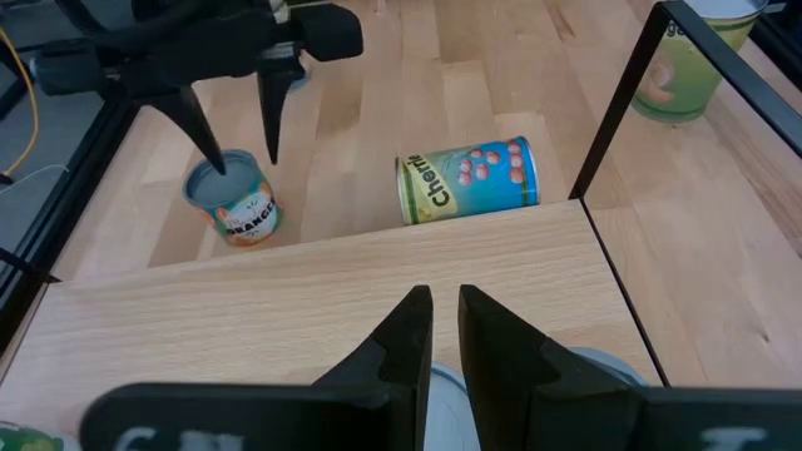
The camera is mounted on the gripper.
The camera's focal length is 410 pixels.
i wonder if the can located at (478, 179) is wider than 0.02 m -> Yes.
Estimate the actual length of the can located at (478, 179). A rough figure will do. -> 0.10 m.
